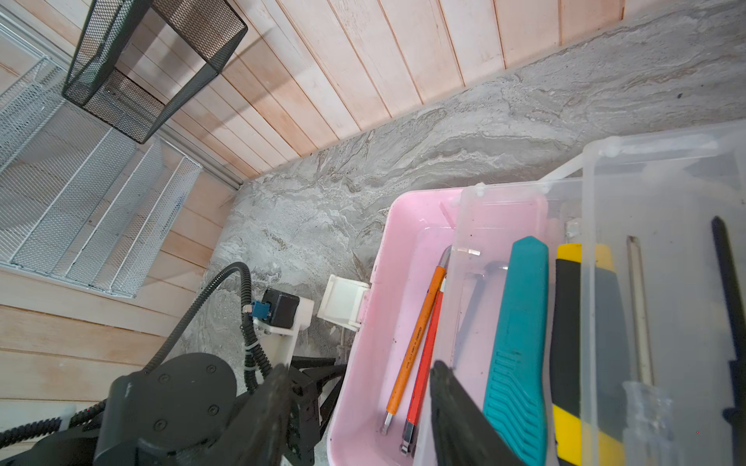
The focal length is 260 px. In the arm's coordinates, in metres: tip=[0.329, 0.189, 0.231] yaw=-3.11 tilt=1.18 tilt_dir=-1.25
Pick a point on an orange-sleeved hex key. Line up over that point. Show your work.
Orange-sleeved hex key: pixel (418, 334)
Where the gripper would land: (489, 406)
Gap right in the picture ≈ -0.053 m
Gap up in the picture ≈ 0.066 m
Picture right, in the arm's axes = (cos(yaw), sin(yaw)) = (cos(-3.11), sin(-3.11)) = (-1.000, -0.032)
Picture up, in the arm's axes = (-sin(yaw), cos(yaw)) = (0.032, -1.000)
Move = gap right * picture right + gap up * picture up = -0.053 * (-1.000, -0.032) + 0.066 * (0.032, -1.000) = (0.055, -0.064) m
New position = tip + move = (0.329, 0.189) + (0.055, -0.064) = (0.384, 0.125) m
Distance to move = sqrt(0.055^2 + (-0.064)^2) = 0.084 m
Lined up before moving (within 0.02 m)? 0.084 >= 0.02, so no
